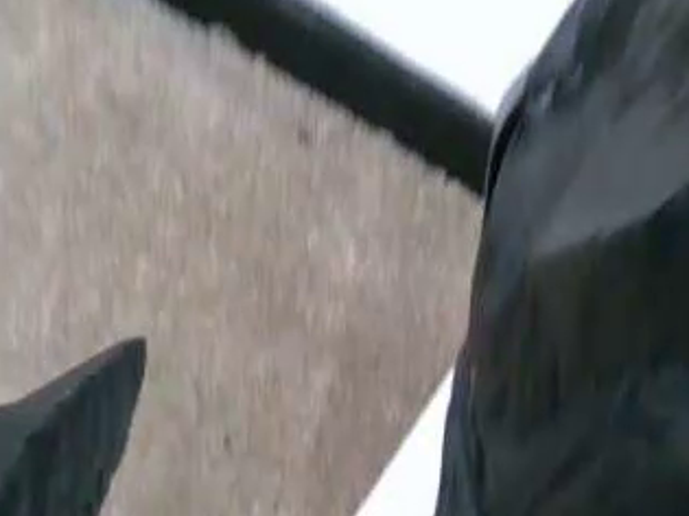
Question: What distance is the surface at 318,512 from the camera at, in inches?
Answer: 15.5

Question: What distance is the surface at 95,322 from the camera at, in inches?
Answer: 15.5

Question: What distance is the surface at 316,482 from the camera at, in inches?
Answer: 15.8

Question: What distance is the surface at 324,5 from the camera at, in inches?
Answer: 18.6

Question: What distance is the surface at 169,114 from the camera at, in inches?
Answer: 18.4

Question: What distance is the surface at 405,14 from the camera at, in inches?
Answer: 18.1

